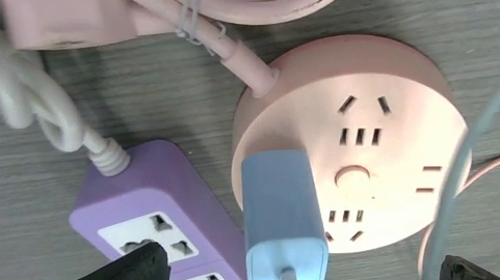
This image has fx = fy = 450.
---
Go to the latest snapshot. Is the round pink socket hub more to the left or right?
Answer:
right
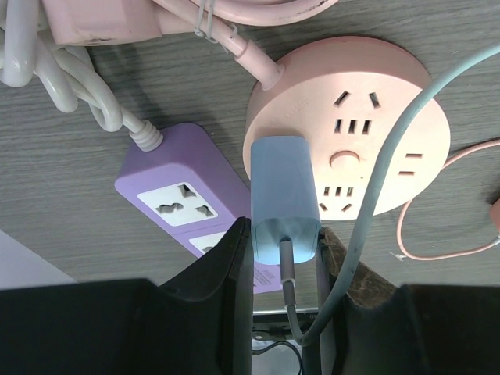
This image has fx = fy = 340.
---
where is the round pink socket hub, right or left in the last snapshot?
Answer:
right
